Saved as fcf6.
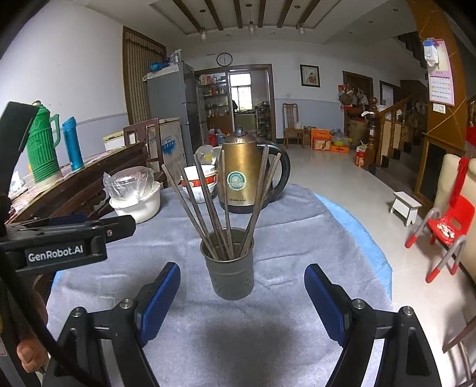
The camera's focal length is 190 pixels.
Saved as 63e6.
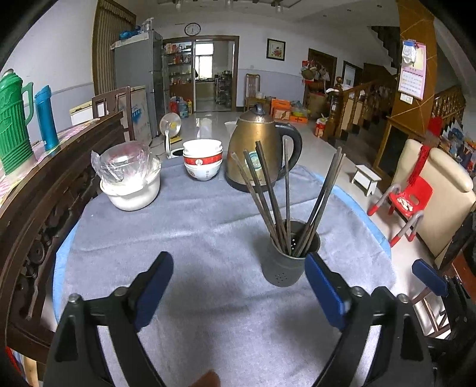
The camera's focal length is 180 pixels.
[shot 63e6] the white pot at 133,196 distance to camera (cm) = 40
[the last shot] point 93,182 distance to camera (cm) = 52
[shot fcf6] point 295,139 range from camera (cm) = 433
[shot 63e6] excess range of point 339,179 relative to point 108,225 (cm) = 145
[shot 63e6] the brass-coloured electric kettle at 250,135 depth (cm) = 44
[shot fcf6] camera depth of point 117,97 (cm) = 188
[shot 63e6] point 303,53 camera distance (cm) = 334
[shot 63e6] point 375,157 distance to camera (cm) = 195
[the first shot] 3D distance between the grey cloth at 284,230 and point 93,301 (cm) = 48
